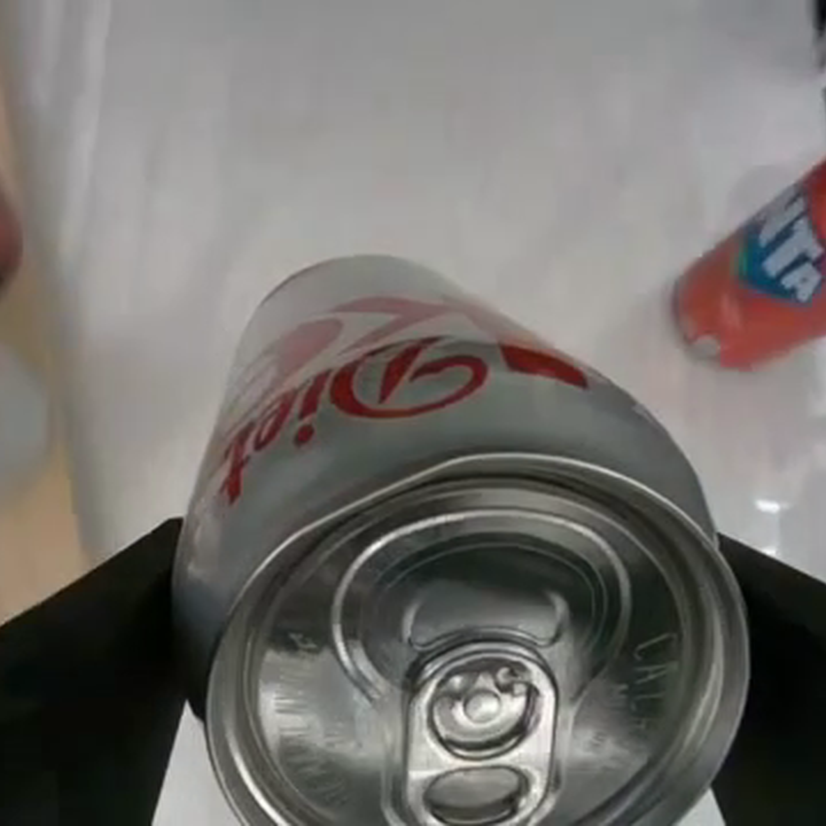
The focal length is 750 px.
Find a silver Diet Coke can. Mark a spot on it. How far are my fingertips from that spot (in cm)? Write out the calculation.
Where the fingertips would meet: pixel (410, 551), depth ≈ 11.0 cm
Silver Diet Coke can: pixel (462, 528), depth ≈ 7.6 cm
Forward = object depth − fingertip depth = 7.6 − 11.0 = -3.4 cm
Right of the fingertips ≈ 0.2 cm
Down from the fingertips ≈ -0.8 cm
Straight-line distance = √(forward² + right² + down²) = √((-3.4)² + 0.2² + (-0.8)²) = 3.5 cm
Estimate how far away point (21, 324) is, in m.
0.306
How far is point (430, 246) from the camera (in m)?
0.390
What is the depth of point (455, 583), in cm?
7.8
